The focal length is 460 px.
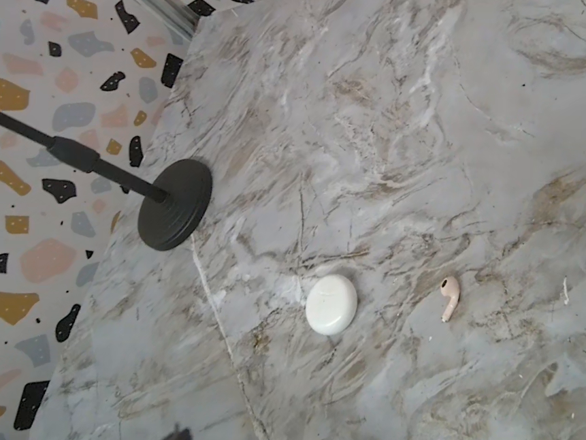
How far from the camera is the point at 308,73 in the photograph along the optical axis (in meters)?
0.59

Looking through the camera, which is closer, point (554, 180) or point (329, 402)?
point (554, 180)

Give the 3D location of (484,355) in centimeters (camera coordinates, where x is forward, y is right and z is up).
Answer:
(32.0, 14.1, -9.5)

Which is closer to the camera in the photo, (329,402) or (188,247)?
(329,402)

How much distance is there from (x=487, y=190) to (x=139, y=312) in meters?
0.44

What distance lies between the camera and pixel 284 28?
2.161ft

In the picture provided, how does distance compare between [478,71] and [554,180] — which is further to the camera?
[478,71]

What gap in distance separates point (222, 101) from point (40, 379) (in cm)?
42.8

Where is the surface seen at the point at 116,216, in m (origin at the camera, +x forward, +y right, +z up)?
(0.811, -0.257, 0.008)

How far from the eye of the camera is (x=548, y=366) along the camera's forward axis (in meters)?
0.29

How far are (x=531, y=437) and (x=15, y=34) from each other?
0.77m

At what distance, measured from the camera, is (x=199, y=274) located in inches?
22.60

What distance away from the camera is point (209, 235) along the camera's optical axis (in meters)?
0.59

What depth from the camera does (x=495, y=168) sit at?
36.5 centimetres

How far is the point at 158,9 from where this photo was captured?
834 millimetres

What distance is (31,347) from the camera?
74.2 cm

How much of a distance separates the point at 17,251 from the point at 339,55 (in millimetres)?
493

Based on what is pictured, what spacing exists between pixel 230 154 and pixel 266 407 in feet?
1.00

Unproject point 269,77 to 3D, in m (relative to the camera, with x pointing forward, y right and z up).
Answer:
(0.637, -0.025, 0.179)

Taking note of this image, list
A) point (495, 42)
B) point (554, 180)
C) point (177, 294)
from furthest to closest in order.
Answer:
point (177, 294) → point (495, 42) → point (554, 180)

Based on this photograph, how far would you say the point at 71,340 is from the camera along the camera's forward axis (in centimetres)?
69.2

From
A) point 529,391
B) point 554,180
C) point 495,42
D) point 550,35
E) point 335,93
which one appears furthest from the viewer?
point 335,93

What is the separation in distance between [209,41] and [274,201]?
0.37 m
